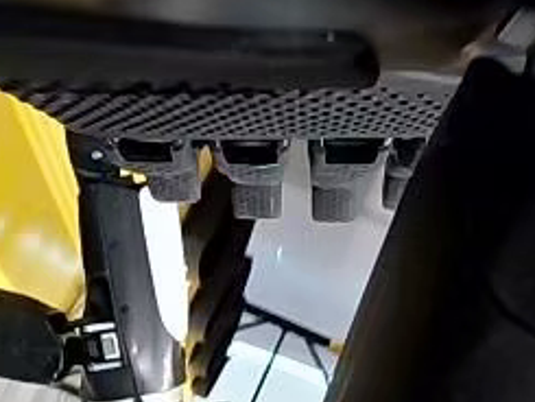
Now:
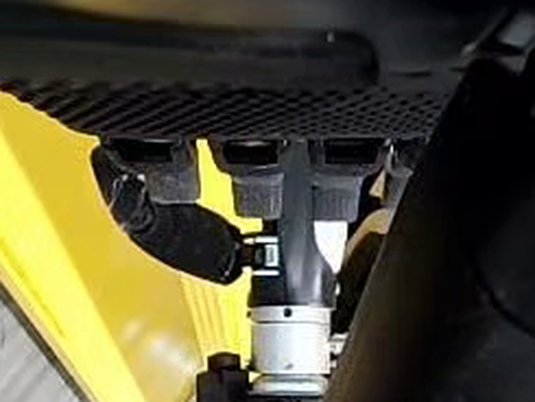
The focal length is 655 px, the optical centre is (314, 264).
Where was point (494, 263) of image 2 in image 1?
on the gripper
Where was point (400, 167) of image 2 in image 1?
on the gripper
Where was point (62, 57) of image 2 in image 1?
on the gripper
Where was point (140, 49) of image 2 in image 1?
on the gripper
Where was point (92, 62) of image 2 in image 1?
on the gripper
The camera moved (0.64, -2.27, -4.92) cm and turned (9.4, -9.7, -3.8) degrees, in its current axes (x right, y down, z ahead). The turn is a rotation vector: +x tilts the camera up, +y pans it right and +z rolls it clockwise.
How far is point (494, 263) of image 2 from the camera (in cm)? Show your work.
In image 1: it moves with the camera, so can't triangulate
Estimated depth ≈ 5.4 cm
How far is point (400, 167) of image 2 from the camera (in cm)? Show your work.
In image 1: it moves with the camera, so can't triangulate
Estimated depth ≈ 14.9 cm
